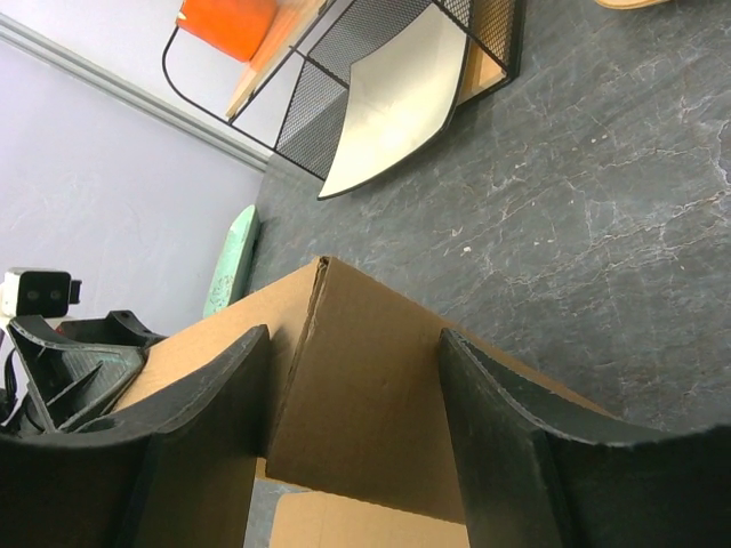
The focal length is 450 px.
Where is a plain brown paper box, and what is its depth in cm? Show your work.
Location: (359, 430)
Endpoints: (282, 481), (374, 280)
Apparent span = sqrt((374 - 282)^2 + (481 - 280)^2) = 221 px
Physical span: about 6.0 cm
Depth = focal length * physical span / apparent span = 450 * 6.0 / 221 = 12.2 cm
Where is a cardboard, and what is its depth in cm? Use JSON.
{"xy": [311, 520], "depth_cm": 36.5}
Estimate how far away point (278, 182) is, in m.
0.836
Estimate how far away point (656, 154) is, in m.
0.258
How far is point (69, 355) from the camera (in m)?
0.324
